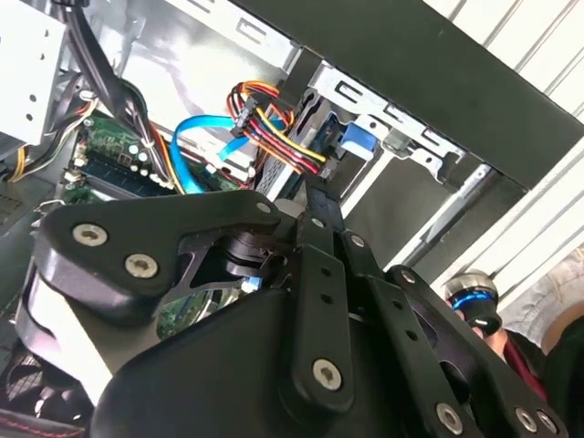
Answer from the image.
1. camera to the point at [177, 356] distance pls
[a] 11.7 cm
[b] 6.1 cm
b
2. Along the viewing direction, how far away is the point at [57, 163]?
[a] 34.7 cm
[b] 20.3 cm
a
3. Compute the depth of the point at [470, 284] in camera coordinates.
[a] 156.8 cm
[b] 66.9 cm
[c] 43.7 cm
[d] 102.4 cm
c
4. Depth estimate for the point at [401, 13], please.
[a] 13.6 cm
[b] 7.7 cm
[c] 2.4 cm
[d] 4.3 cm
a
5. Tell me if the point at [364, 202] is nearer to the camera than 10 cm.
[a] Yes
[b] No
b
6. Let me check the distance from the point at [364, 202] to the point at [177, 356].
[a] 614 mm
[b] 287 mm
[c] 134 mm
b
